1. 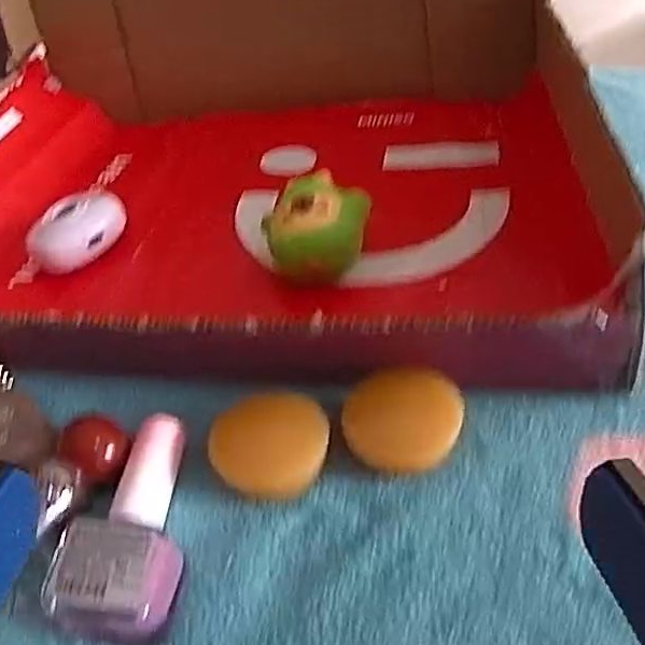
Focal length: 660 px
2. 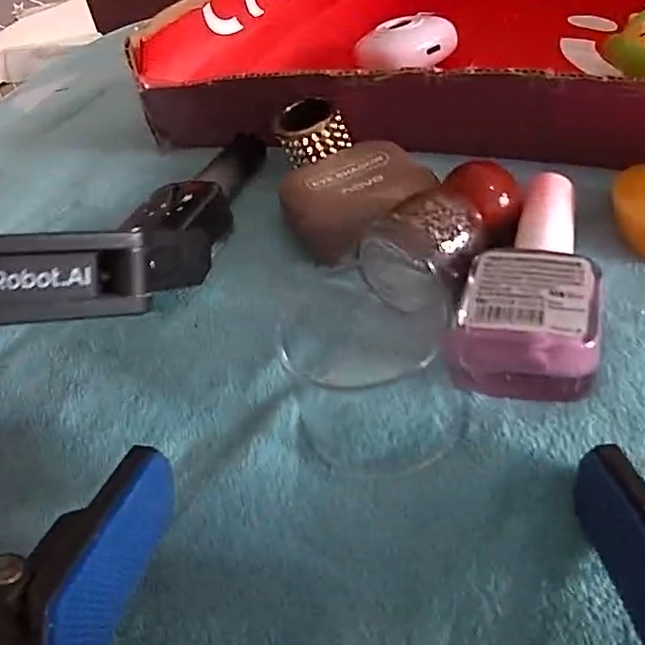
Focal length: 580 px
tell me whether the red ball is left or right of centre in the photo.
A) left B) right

B

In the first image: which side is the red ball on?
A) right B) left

B

